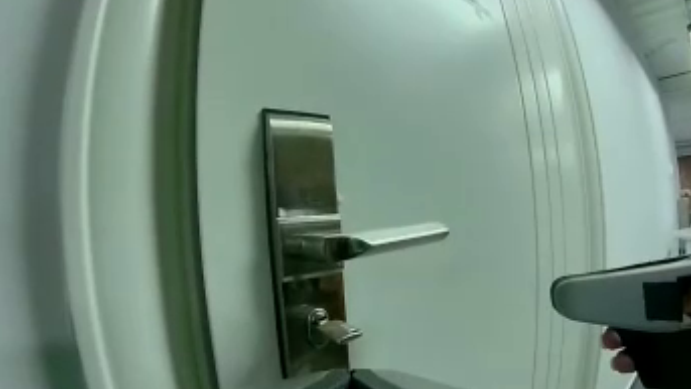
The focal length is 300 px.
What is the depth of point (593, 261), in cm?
68.1
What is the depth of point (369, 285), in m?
0.312
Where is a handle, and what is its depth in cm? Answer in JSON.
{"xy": [333, 246], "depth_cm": 23.1}
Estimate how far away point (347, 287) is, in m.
0.299
